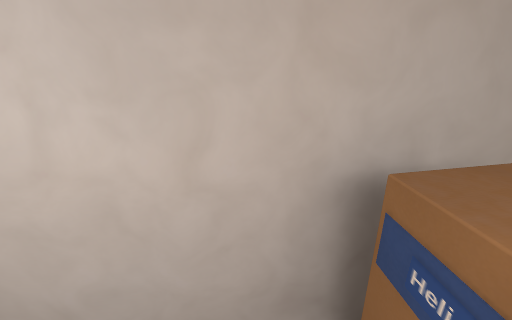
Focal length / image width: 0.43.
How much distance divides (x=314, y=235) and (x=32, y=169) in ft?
4.640

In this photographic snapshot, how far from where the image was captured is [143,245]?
1.215 m

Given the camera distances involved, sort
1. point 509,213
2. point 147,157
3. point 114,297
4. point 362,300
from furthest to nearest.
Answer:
point 362,300 → point 114,297 → point 147,157 → point 509,213

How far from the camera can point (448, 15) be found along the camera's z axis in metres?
0.970

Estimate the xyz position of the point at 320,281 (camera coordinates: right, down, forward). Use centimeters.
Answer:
(41.1, 77.4, 145.8)

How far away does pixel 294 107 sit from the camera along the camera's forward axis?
103.9 centimetres

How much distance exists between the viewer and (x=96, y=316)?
53.42 inches

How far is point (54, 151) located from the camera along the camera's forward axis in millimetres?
992

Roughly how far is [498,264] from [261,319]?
1451 millimetres

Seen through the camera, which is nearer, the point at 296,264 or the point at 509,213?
the point at 509,213

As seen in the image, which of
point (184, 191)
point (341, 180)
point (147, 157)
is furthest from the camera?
point (341, 180)

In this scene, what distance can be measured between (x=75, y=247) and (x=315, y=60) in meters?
1.481

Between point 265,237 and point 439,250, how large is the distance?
0.847 meters

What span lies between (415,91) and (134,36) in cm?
123.8

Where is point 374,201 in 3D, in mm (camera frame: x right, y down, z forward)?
(662, 232, 1278)

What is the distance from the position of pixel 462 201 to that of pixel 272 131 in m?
0.703

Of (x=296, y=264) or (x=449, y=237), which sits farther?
(x=296, y=264)

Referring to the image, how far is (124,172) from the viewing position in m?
1.060

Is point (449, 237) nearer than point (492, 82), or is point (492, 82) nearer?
point (449, 237)

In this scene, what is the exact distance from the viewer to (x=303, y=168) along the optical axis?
115.5cm

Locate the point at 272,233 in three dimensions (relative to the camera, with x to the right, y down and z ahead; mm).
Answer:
(92, 411, 1280)

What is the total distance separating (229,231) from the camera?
1243 millimetres

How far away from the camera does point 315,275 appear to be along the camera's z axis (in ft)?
4.704
